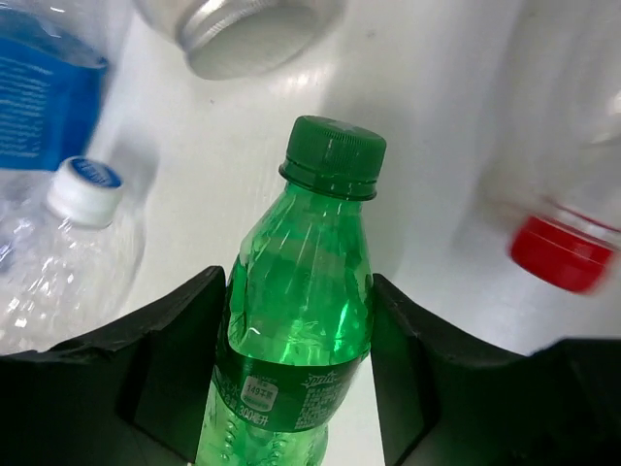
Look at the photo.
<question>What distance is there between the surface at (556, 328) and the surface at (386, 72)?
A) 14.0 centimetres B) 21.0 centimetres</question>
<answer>A</answer>
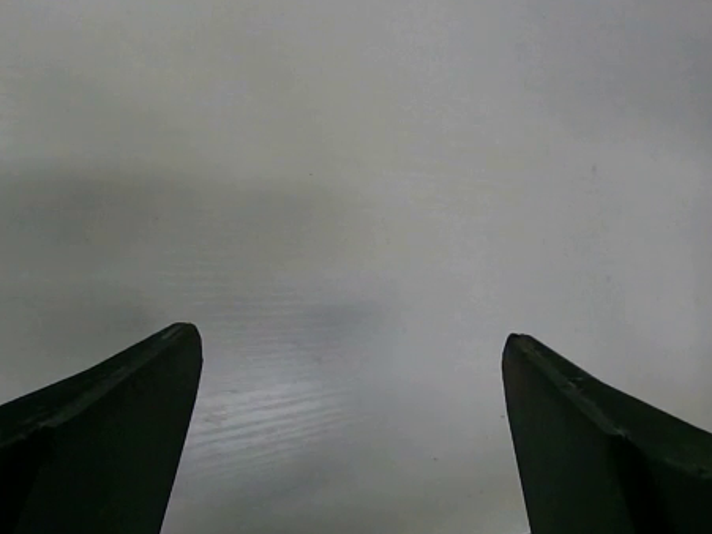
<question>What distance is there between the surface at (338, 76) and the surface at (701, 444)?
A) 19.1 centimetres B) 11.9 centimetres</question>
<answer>A</answer>
